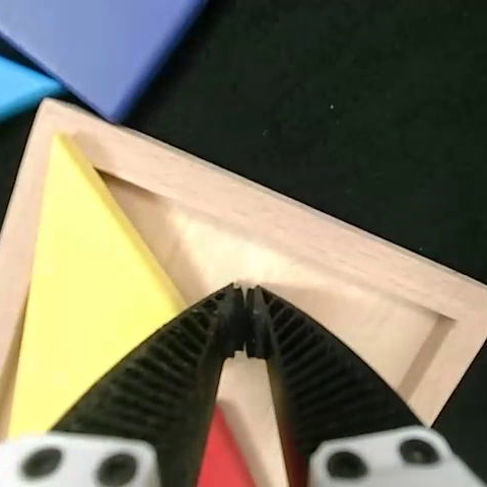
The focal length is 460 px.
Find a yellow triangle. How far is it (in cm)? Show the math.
Location: (87, 275)
Edge pixels: (29, 286), (182, 310)
Size in the image = √((182 − 29)² + (310 − 286)²) = 155 px
Real size ≈ 3.8 cm
Depth = focal length × real size / size in the image = 460 × 3.8 / 155 = 11.3 cm
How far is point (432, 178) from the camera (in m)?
0.118
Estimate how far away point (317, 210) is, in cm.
12.0
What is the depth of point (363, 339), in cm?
13.5
